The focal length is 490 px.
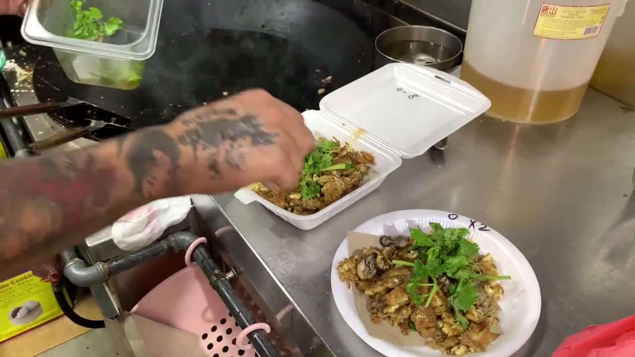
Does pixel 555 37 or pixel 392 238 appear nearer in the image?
pixel 392 238

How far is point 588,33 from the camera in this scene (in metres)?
0.73

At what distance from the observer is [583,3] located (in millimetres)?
699

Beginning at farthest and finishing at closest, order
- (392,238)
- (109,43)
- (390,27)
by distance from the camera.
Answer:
(390,27) > (109,43) > (392,238)

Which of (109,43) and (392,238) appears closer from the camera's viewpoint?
(392,238)

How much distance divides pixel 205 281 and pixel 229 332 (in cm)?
10

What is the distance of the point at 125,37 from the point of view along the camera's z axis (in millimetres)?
946

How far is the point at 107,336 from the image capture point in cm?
122

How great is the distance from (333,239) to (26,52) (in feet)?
3.15

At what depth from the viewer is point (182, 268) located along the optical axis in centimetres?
89

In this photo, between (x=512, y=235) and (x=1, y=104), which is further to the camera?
(x=1, y=104)

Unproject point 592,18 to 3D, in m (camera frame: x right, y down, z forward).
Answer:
(0.40, -0.23, 0.71)

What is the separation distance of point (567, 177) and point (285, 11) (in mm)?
784

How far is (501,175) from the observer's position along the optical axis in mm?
757

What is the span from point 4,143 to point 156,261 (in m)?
0.47

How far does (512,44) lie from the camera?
780 mm

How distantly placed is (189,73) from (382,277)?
72 centimetres

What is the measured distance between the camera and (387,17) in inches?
48.0

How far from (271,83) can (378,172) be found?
0.44m

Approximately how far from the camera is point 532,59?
78 centimetres

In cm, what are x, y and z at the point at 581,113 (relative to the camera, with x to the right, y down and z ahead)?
(47, -12, 88)

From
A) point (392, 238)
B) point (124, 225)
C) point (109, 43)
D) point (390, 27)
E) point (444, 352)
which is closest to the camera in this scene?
point (444, 352)

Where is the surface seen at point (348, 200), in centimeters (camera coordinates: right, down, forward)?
(4, 3, 66)
